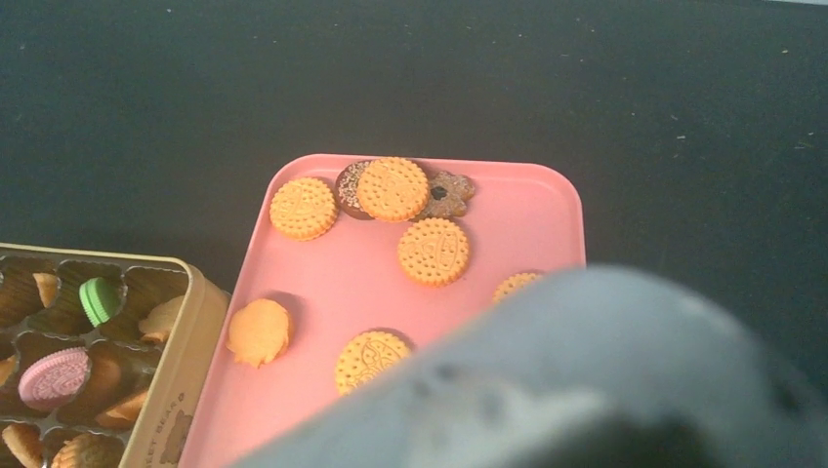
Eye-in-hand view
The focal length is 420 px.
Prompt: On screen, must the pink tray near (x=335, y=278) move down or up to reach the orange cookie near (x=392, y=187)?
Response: up

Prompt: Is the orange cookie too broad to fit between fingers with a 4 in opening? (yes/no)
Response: No

